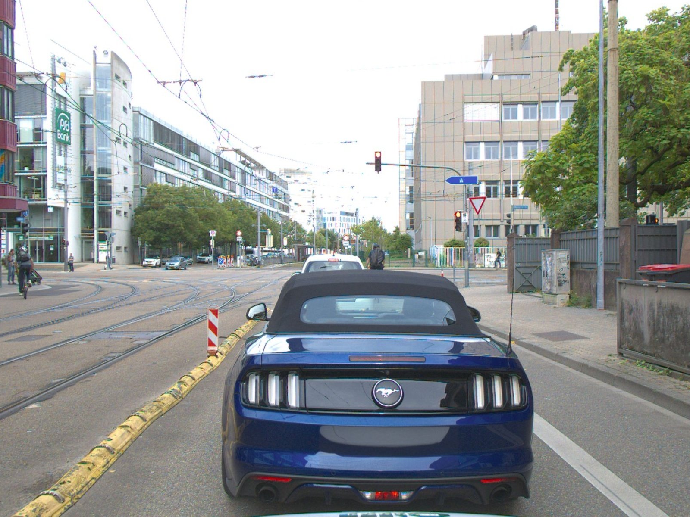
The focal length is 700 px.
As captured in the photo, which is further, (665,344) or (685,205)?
(685,205)

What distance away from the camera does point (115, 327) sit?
1483 centimetres

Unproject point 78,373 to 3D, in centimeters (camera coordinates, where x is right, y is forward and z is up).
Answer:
(-338, 890, -139)

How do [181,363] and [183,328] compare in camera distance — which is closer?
[181,363]

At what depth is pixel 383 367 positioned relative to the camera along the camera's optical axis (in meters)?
3.57

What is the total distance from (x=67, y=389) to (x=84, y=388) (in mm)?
176

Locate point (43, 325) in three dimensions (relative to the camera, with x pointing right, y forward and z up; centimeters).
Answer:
(-661, 1541, -139)

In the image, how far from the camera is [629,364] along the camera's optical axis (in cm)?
893

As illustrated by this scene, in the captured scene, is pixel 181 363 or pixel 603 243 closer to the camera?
pixel 181 363

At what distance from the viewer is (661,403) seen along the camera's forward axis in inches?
290

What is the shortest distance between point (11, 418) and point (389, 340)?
4.31 m

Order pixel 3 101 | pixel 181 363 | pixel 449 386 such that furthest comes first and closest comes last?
1. pixel 3 101
2. pixel 181 363
3. pixel 449 386

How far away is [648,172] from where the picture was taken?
99.2 ft

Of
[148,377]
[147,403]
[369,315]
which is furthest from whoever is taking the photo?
[148,377]

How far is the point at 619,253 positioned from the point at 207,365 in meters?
10.3

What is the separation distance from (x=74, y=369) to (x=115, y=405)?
244 cm

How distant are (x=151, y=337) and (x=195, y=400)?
5707 mm

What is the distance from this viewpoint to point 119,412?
6.78m

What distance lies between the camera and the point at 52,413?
6.69m

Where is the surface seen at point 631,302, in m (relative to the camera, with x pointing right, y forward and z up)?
(3.85, 9.27, -0.56)

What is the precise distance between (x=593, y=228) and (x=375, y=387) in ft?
54.7

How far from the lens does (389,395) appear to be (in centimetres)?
354

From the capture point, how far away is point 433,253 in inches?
3135
